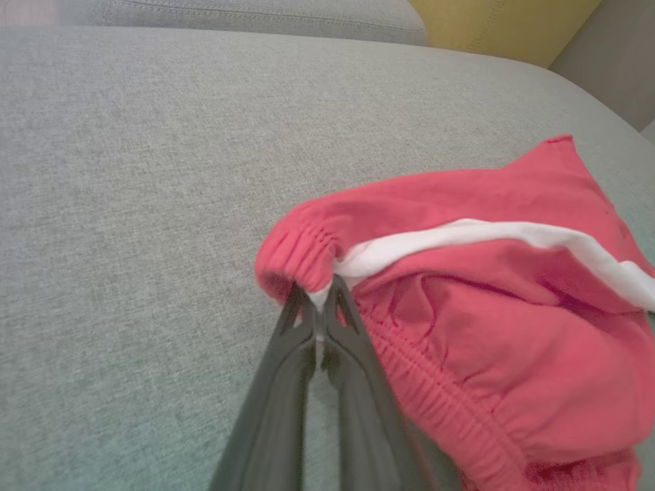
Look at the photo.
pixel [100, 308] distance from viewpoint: 0.121 m
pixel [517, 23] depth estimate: 0.613 m
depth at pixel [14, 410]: 0.097 m
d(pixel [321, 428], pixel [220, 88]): 0.214 m
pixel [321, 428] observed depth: 0.119 m
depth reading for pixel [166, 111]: 0.195 m
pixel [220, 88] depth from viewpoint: 0.224 m
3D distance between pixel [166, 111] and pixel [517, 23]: 0.690 m
